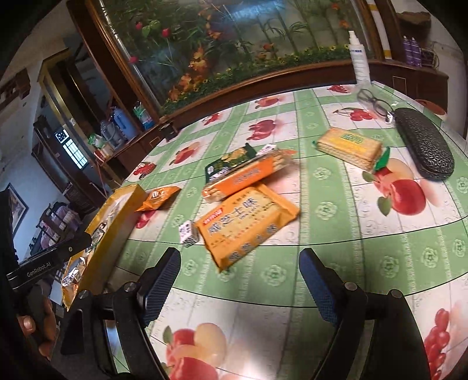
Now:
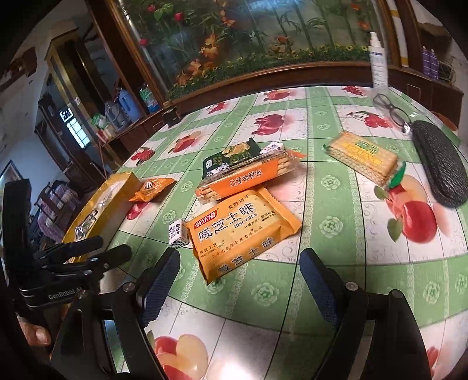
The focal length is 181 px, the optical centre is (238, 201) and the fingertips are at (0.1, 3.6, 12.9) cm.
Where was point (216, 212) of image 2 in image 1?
[222, 209]
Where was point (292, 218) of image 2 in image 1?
[290, 206]
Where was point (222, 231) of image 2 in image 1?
[229, 224]
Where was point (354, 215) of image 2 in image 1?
[345, 198]
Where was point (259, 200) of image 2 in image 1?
[259, 194]
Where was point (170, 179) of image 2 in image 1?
[175, 187]
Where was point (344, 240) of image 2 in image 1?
[339, 220]
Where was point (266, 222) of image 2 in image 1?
[267, 211]
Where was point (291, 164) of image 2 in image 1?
[284, 160]
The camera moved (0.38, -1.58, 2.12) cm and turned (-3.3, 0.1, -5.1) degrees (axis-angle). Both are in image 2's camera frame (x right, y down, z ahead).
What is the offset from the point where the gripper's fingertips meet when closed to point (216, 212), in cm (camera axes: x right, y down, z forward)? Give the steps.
Same point in image 1: (222, 209)
Lens distortion: small
Corrected for the turn = (222, 209) rotated by (3.3, -0.1, 5.1) degrees = (222, 197)
Disparity in y = 197 - 212 = -15 px
Pixels from centre = 197 - 201 = -4 px
Depth = (focal length * move down - pixels from centre * move ahead) / disparity = (181 * (-1.58) - (-4) * 2.12) / (-15) = (-285.98 - (-8.48)) / (-15) = -277.5 / (-15) = 18.5 cm
Right of the camera = (x - centre x) * depth / focal length = (216 - 238) * 18.5 / 181 = -2.2 cm
Down from the camera = (y - centre y) * depth / focal length = (212 - 201) * 18.5 / 181 = 1.1 cm
From the fingertips = (right, down, depth) - fingertips = (-2.2, 1.1, 18.5) - (0.1, 3.6, 12.9) = (-2.3, -2.5, 5.6) cm
Is that point where the fingertips would close? no
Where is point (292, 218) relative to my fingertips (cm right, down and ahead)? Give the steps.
Same point in image 1: (290, 206)
Lens distortion: small
Corrected for the turn = (290, 206) rotated by (3.3, -0.1, 5.1) degrees = (289, 200)
Disparity in y = 200 - 218 = -18 px
Pixels from centre = 200 - 201 = -1 px
Depth = (focal length * move down - pixels from centre * move ahead) / disparity = (181 * (-1.58) - (-1) * 2.12) / (-18) = (-285.98 - (-2.12)) / (-18) = -283.86 / (-18) = 15.8 cm
Right of the camera = (x - centre x) * depth / focal length = (292 - 238) * 15.8 / 181 = 4.7 cm
Down from the camera = (y - centre y) * depth / focal length = (218 - 201) * 15.8 / 181 = 1.5 cm
From the fingertips = (right, down, depth) - fingertips = (4.7, 1.5, 15.8) - (0.1, 3.6, 12.9) = (4.6, -2.1, 2.9) cm
Is that point where the fingertips would close? no
